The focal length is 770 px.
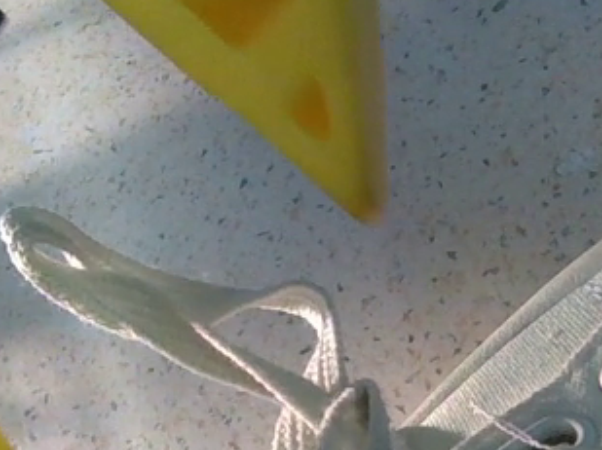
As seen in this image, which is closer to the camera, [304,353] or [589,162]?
[589,162]

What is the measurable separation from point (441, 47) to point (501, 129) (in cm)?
4.1

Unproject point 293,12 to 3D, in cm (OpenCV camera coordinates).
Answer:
(-0.1, -2.2, 8.2)

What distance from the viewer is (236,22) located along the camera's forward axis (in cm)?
8.2

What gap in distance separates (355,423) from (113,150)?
247mm

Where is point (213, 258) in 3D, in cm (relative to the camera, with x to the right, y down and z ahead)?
(-3.1, 1.2, 27.3)

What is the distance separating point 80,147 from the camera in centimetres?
34.8

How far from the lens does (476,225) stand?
0.719ft

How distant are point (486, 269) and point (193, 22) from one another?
14.9cm

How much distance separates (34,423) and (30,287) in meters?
0.062

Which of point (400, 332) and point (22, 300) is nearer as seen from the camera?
point (400, 332)

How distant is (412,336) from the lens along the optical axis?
0.709ft

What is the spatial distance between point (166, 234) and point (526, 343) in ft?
0.574

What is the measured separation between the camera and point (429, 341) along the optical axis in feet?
0.696

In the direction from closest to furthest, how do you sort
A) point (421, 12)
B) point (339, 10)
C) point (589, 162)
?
point (339, 10) < point (589, 162) < point (421, 12)

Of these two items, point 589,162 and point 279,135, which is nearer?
point 279,135

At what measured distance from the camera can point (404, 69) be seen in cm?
25.8

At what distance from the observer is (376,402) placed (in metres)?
0.112

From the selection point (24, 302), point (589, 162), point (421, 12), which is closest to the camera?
point (589, 162)

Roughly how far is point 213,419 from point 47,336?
0.099 meters

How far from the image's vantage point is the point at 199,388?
9.95 inches

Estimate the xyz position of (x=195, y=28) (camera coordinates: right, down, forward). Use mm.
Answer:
(-11, -20, 81)

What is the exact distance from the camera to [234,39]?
82 mm
